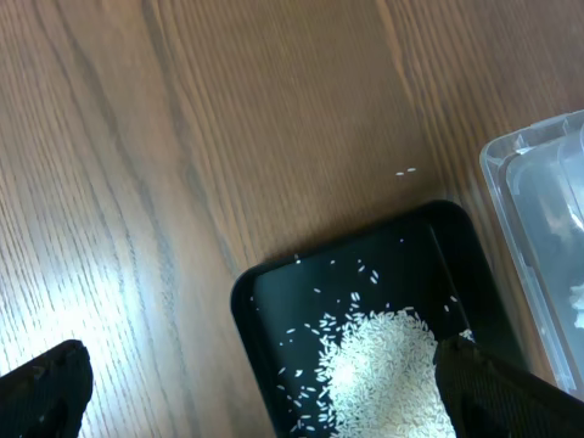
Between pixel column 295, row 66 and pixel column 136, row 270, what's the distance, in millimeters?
roughly 211 millimeters
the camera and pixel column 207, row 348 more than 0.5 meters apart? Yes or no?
no
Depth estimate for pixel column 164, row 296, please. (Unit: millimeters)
roughly 302 millimeters
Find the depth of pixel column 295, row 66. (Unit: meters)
roughly 0.33 meters
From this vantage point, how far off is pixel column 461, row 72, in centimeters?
roughly 35 centimeters
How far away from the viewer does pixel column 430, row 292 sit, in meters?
roughly 0.33 meters
